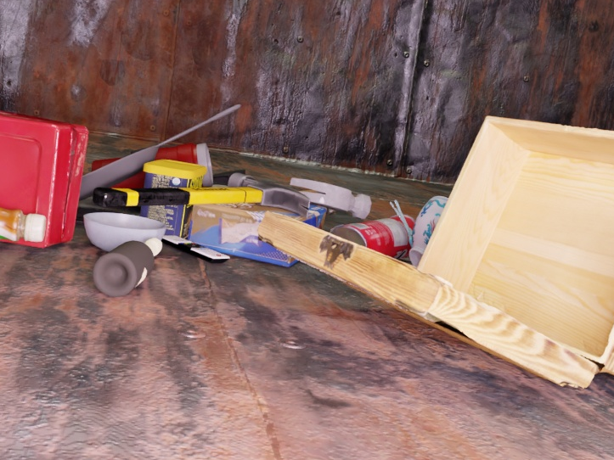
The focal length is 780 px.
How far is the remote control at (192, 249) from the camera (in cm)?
105.5
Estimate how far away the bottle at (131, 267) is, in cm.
86.4
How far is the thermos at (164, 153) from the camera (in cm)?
136.7
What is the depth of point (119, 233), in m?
0.98
